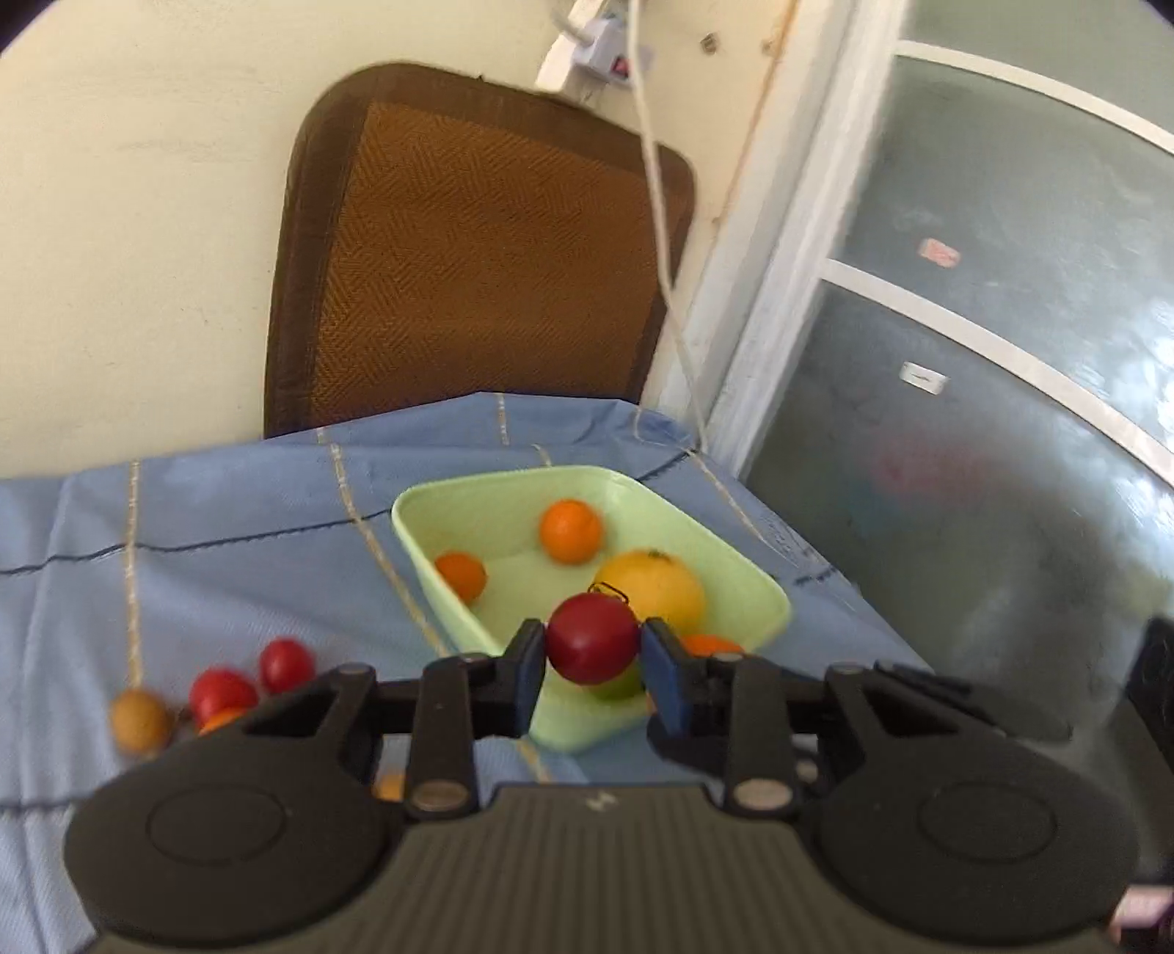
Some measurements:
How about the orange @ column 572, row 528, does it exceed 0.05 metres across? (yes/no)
no
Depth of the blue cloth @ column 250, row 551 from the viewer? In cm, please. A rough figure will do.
Close to 27 centimetres.
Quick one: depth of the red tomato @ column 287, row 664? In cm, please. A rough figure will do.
Somewhere near 20 centimetres.
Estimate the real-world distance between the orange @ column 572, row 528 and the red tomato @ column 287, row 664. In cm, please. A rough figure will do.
It comes to 19 centimetres.
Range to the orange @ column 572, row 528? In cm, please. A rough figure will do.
Maybe 33 centimetres.
